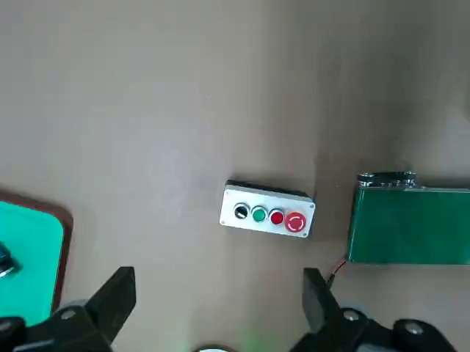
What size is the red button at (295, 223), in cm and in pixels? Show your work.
Physical size ≈ 3.6 cm
Endpoints: (295, 212), (295, 232)
Size in the image = 232 - 212 = 20 px
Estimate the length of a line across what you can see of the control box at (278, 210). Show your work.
Physical size ≈ 16.9 cm
Endpoints: (223, 202), (313, 216)
Size in the image = √((313 - 223)² + (216 - 202)²) = 91 px
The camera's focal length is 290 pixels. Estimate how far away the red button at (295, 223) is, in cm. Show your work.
Depth = focal length · physical size / size in the image = 290 · 3.6 / 20 = 52.2 cm
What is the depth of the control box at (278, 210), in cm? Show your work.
Depth = focal length · physical size / size in the image = 290 · 16.9 / 91 = 53.9 cm
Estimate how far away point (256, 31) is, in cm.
51.2
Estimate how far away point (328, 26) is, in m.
0.511
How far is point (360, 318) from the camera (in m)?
0.094
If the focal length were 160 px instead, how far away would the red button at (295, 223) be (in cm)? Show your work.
Depth = focal length · physical size / size in the image = 160 · 3.6 / 20 = 28.8 cm
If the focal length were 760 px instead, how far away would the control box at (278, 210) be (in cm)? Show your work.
Depth = focal length · physical size / size in the image = 760 · 16.9 / 91 = 141.1 cm
